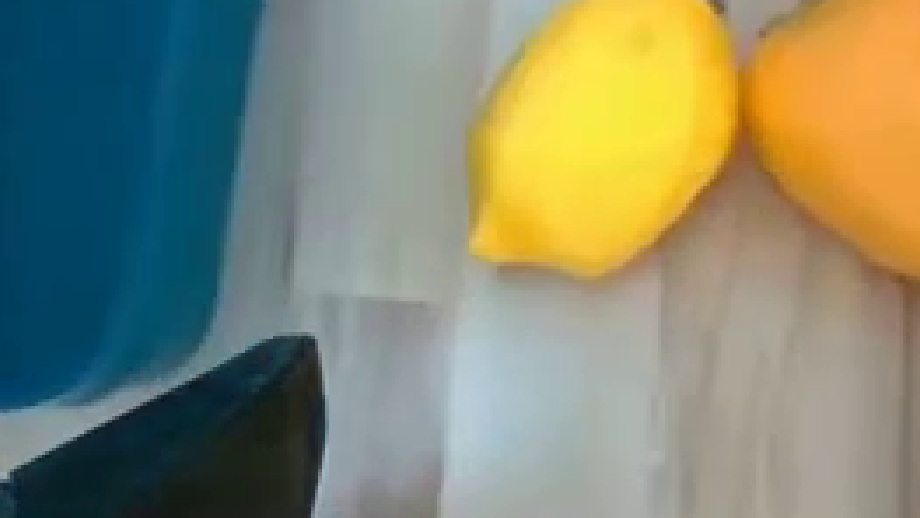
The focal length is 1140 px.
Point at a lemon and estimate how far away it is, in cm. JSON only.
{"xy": [606, 117], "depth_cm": 21.4}
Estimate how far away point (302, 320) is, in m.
0.25
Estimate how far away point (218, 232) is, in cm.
24.3
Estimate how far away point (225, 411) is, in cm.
8.8
